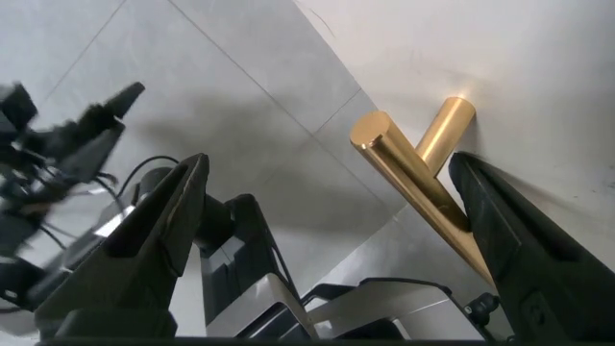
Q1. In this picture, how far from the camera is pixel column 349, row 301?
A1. ~818 millimetres.

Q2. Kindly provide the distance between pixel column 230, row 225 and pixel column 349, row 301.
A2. ~364 millimetres.

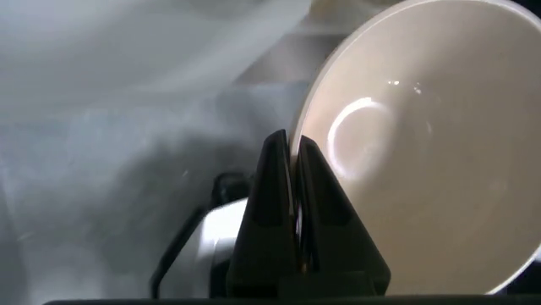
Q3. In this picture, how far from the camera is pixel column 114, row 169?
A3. ~617 millimetres.

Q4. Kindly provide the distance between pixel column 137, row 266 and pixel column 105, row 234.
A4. ~107 millimetres.

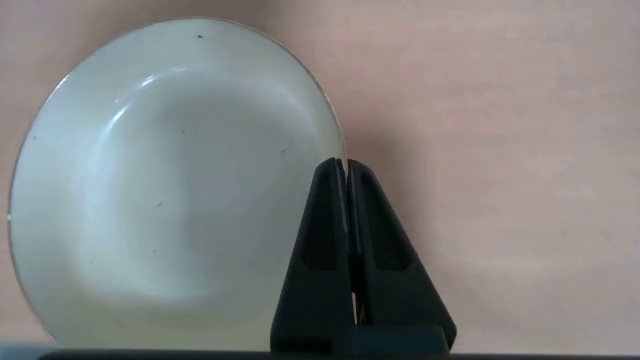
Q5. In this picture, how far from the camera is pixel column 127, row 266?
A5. ~176 millimetres.

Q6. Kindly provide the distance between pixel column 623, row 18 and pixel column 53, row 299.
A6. ~277 millimetres.

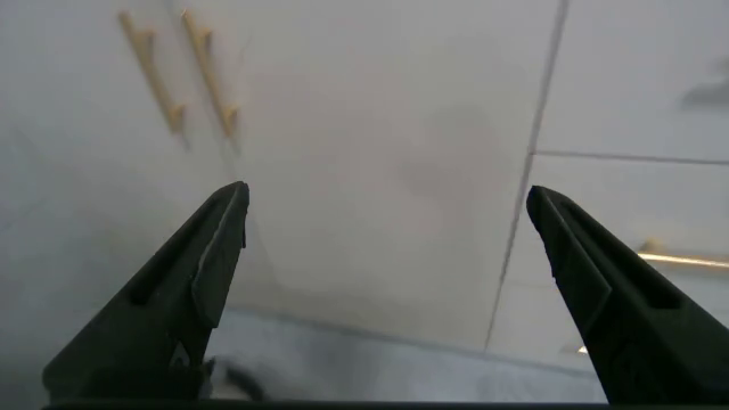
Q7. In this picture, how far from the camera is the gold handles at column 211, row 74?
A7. ~429 millimetres.

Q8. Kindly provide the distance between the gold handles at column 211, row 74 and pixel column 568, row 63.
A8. ~372 millimetres.

